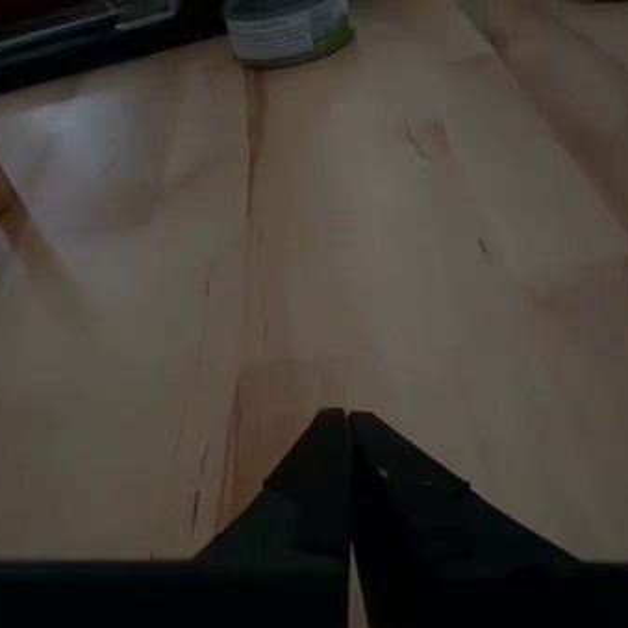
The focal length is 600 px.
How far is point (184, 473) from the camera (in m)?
0.164
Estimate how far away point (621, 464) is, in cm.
13.8
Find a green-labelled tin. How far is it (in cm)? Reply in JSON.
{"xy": [284, 30], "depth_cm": 36.2}
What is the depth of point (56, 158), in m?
0.351
